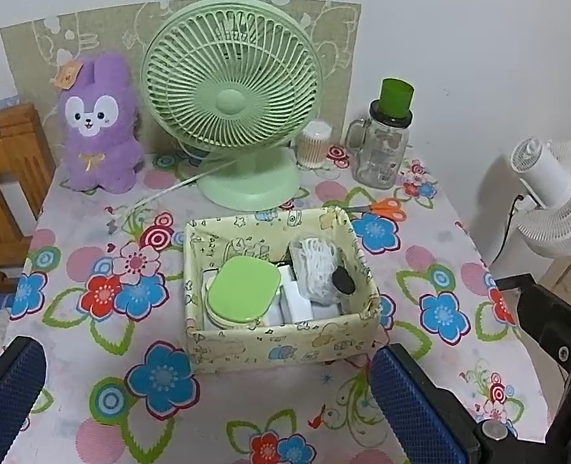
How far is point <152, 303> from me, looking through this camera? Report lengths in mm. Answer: 470 millimeters
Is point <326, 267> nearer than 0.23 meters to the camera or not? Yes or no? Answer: no
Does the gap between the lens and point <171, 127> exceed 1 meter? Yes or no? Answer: no
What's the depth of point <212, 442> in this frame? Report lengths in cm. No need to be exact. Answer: 36 centimeters
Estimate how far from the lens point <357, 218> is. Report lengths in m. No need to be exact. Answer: 0.62 meters
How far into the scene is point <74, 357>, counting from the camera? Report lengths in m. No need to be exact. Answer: 0.40 meters
